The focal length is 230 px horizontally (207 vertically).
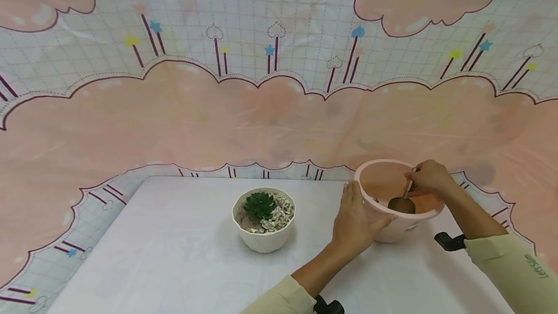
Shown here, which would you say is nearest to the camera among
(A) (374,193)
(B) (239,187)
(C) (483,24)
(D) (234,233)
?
(C) (483,24)

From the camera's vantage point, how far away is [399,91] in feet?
1.65

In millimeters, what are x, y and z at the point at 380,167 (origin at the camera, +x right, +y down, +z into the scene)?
(266, 29, 594)

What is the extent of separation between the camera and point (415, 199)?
0.55m

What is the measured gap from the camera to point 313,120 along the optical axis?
0.57m

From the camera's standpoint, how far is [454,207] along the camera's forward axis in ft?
1.30

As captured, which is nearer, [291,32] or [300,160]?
[291,32]

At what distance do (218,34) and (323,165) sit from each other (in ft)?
1.47

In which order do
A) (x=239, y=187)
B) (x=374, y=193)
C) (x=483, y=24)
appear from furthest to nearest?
(x=239, y=187), (x=374, y=193), (x=483, y=24)

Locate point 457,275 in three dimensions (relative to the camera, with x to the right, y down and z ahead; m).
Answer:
(0.385, 0.282, 0.474)

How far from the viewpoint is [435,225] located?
0.59 meters

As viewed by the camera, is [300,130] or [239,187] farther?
[239,187]

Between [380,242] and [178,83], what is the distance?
615 millimetres

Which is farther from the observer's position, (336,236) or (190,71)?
(190,71)

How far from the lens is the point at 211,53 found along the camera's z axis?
0.47 m

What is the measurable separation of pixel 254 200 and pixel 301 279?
19.1 centimetres

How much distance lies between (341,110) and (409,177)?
0.760 feet

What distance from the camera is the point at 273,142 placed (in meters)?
0.63

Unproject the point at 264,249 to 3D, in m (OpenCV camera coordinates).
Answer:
(-0.032, 0.227, 0.517)

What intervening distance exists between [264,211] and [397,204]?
0.32 meters

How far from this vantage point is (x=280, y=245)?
0.55 metres

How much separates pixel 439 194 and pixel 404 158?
23.9 cm

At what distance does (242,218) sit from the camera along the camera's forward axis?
50.7 cm
